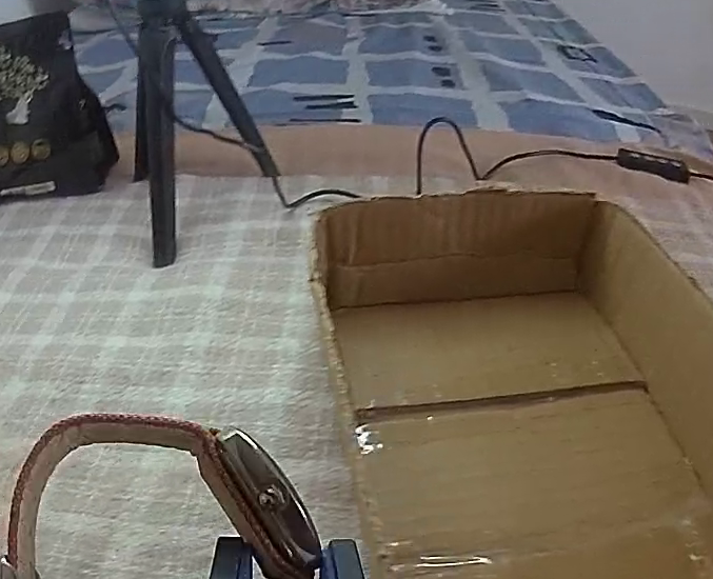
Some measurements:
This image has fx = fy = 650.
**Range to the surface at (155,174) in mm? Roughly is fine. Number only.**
405

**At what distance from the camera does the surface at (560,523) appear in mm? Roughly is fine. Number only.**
242

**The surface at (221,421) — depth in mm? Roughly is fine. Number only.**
288

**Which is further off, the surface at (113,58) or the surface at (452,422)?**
surface at (113,58)

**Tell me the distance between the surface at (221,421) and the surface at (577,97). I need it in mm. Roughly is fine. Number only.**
651

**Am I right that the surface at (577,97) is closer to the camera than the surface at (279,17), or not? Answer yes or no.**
yes

